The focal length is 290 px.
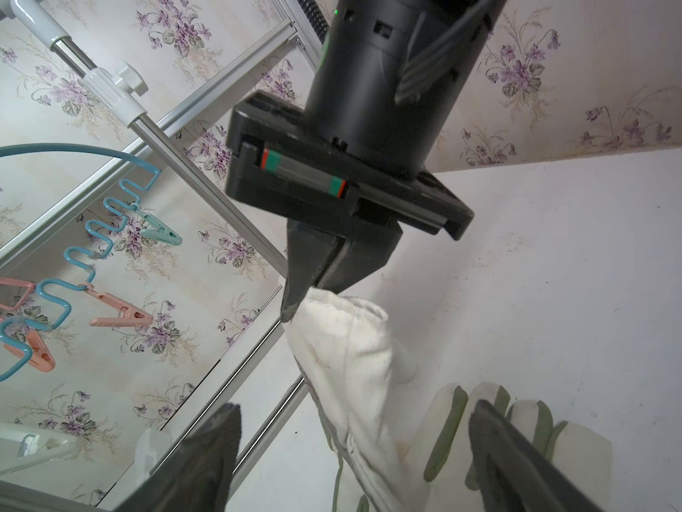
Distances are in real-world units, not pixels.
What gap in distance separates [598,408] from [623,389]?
0.024m

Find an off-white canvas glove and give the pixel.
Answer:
(350, 355)

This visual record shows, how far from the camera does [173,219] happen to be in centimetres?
63.6

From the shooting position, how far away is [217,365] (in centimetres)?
65.0

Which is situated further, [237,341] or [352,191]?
[237,341]

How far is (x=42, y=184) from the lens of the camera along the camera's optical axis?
529 millimetres

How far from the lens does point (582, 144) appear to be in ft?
1.469

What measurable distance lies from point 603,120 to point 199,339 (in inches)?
33.68

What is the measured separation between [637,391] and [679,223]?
17.2 centimetres

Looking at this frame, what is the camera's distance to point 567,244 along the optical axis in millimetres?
319

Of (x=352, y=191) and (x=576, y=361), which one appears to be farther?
(x=576, y=361)

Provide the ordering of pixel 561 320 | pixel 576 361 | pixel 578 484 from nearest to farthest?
pixel 578 484
pixel 576 361
pixel 561 320

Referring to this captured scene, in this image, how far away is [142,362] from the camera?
632 millimetres

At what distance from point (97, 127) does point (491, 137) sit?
75.1cm

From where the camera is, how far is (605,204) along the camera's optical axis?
321 millimetres

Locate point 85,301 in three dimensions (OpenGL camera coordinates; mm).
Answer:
(-487, -81, -578)

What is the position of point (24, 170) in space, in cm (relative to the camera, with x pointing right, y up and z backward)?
(-53.5, 13.7, -51.6)

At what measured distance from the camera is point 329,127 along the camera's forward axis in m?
0.107
